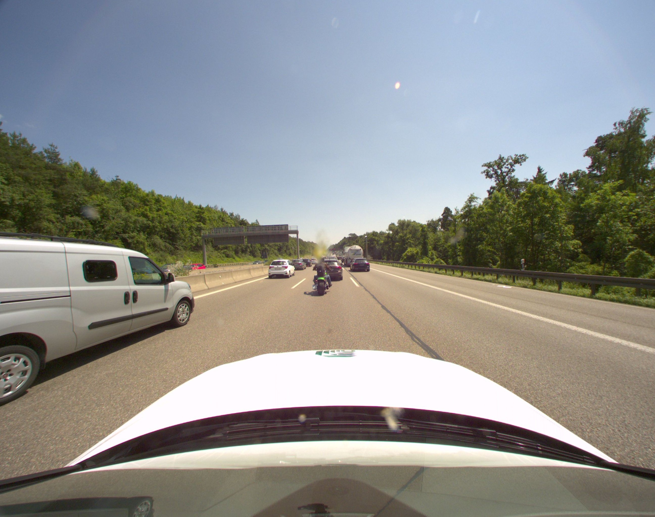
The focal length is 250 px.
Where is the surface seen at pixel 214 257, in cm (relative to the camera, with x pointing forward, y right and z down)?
(7105, -3407, 20)

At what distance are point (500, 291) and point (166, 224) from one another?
6091cm

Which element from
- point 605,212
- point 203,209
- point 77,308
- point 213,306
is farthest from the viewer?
point 203,209

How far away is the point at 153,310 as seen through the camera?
15.5ft

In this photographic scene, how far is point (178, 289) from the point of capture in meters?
5.68

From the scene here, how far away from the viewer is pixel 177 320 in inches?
220

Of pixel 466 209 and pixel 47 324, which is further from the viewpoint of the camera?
pixel 466 209

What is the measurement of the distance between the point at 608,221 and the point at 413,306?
22562 mm

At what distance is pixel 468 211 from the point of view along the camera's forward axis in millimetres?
35411

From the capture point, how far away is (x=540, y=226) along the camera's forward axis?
23582 millimetres

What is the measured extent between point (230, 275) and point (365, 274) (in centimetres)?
1101

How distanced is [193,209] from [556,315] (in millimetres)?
80220

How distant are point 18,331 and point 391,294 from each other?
9.44 meters

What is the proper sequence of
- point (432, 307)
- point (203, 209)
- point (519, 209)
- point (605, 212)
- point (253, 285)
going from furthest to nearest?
point (203, 209), point (519, 209), point (605, 212), point (253, 285), point (432, 307)

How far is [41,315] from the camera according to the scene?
118 inches

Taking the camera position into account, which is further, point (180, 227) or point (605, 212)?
point (180, 227)

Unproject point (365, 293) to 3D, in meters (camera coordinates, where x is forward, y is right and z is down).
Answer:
(10.35, 1.41, 1.53)

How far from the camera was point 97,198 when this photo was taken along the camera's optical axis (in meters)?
40.0

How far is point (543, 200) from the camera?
22899 mm

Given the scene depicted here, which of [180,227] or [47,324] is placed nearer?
[47,324]

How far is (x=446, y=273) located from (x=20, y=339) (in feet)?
73.0

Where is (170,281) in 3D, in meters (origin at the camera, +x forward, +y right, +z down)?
(5.28, -3.48, 0.51)

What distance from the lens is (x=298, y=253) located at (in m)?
54.5
